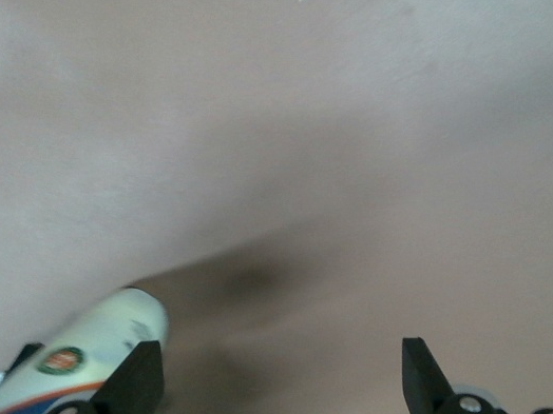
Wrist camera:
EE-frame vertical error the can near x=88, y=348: 6.7 cm down
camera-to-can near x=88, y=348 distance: 29.9 cm
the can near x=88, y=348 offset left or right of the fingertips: 15.2 cm left
